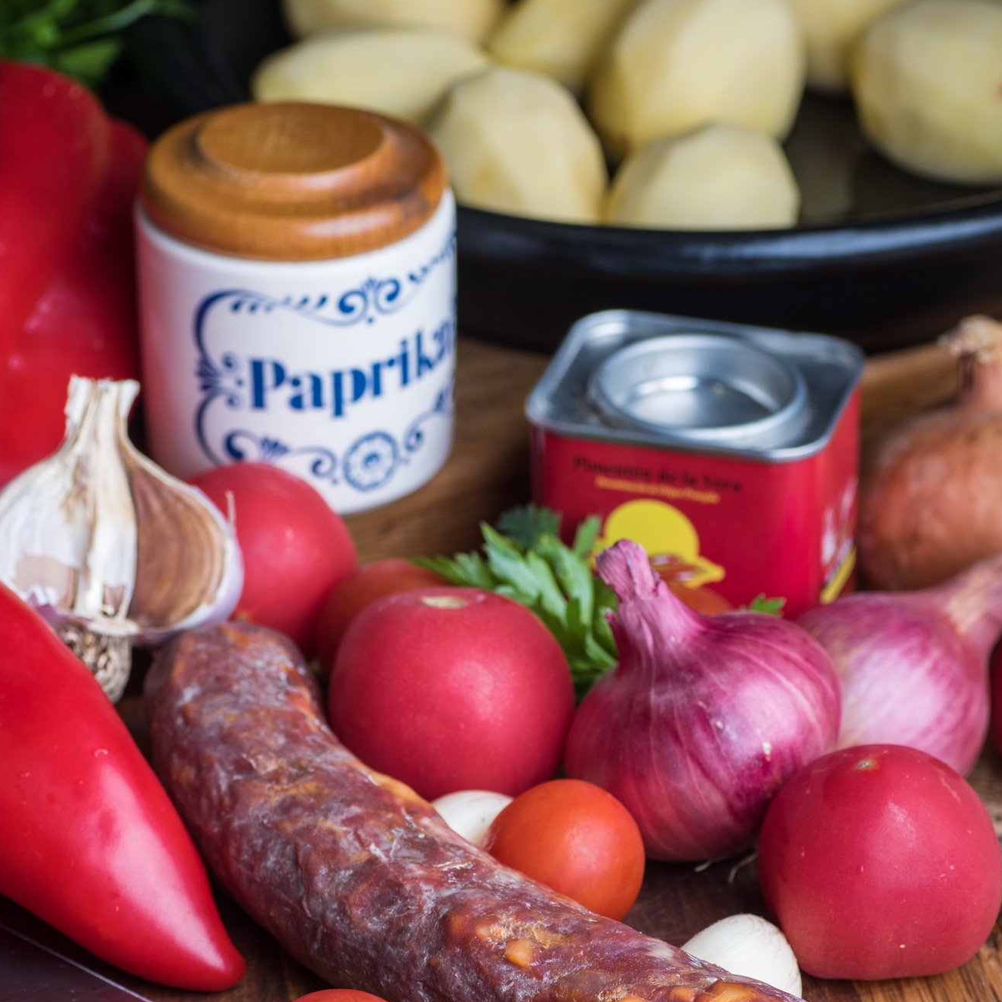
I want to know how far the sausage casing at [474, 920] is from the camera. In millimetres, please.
597 millimetres
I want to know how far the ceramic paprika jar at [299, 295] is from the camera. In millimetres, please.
712 millimetres
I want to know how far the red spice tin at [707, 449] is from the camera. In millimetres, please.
693 millimetres
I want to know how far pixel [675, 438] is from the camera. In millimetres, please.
695 millimetres
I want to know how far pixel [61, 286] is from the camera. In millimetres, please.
780 millimetres
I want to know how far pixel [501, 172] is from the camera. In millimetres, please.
790 millimetres
